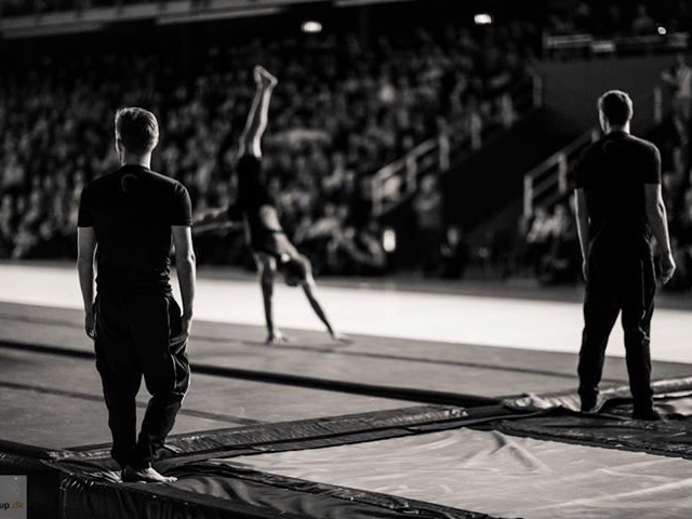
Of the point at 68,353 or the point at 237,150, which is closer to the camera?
the point at 68,353

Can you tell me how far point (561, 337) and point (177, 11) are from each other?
15.7 m

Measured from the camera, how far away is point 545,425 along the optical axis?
6.55 meters

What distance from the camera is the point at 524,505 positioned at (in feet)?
16.1

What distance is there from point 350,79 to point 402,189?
10.7 feet

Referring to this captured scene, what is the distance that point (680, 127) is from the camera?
17.3 m

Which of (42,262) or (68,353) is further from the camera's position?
(42,262)

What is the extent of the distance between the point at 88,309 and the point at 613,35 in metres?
17.1

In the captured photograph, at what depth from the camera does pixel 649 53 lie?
67.1ft

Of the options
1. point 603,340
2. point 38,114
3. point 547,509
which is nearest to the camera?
point 547,509

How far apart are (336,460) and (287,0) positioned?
1734cm

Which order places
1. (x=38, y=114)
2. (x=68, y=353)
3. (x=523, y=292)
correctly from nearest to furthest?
(x=68, y=353)
(x=523, y=292)
(x=38, y=114)

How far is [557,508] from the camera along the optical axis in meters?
4.85

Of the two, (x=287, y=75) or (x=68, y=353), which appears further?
(x=287, y=75)

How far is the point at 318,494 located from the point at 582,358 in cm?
240

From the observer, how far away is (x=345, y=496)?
489 centimetres

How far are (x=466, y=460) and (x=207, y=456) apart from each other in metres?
1.17

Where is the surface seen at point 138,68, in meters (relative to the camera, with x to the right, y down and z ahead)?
(-4.71, -4.34, 29.33)

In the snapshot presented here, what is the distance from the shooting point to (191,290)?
5.16 meters

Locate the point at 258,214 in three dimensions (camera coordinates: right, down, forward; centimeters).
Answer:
(-67, -34, 991)

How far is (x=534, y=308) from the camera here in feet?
45.7

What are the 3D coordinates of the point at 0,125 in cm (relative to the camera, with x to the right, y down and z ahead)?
(-795, -307, 2970)

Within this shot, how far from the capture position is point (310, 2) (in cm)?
2271
